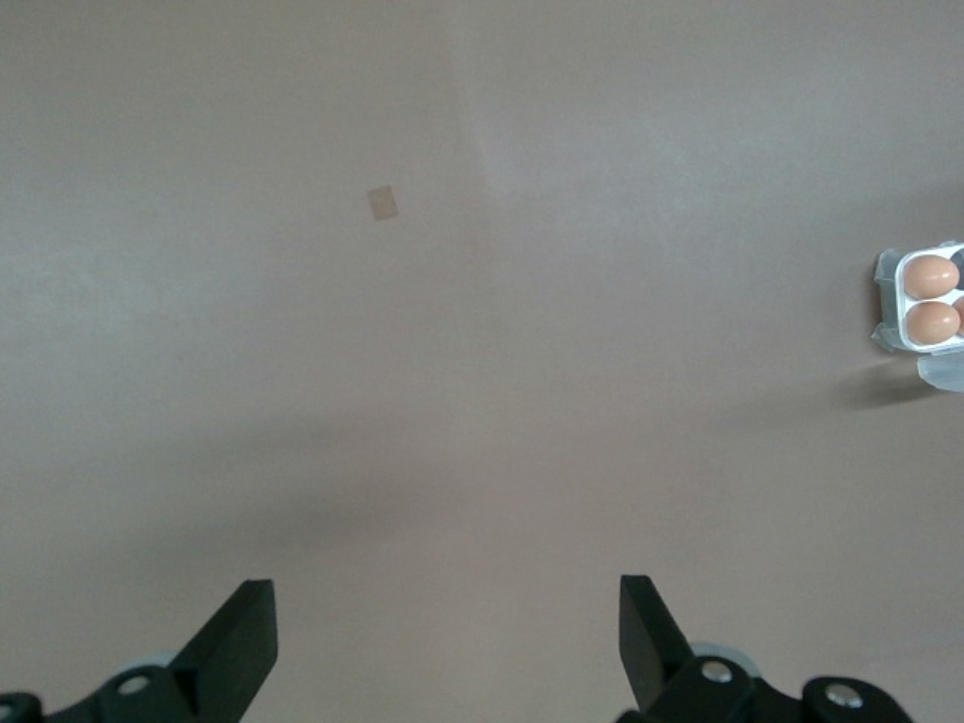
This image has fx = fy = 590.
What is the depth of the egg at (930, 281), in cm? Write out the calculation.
Physical size ≈ 3.9 cm
Edges: (930, 255), (930, 297)
Size in pixels = 297 − 255 = 42 px
Distance from the camera = focal length × physical size ÷ size in pixels = 590 × 3.9 ÷ 42 = 54.8 cm
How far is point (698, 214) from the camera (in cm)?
56.9
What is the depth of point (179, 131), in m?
0.542
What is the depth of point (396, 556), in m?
0.605
